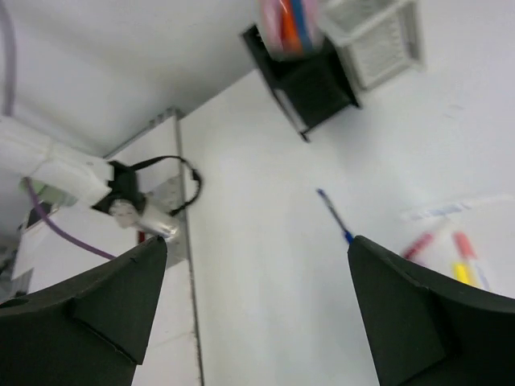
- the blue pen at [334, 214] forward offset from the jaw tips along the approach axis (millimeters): 201
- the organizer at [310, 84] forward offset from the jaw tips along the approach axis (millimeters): 347
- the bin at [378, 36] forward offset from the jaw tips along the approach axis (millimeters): 364
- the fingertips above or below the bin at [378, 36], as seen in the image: below
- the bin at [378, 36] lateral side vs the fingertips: right
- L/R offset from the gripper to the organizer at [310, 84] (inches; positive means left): -3.0
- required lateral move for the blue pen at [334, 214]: right
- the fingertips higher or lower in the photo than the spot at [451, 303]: higher
